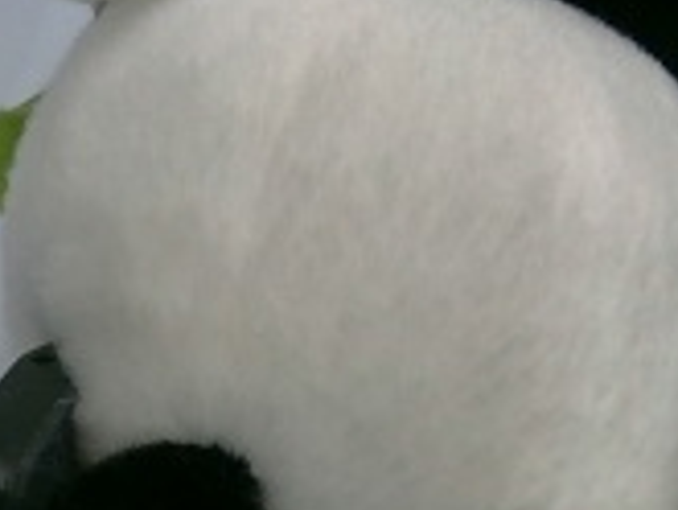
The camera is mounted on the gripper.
Estimate the distance from the camera to the plush at <417, 314>. I need it in inches. 3.0 inches
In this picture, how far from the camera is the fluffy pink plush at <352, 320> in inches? Not in the image
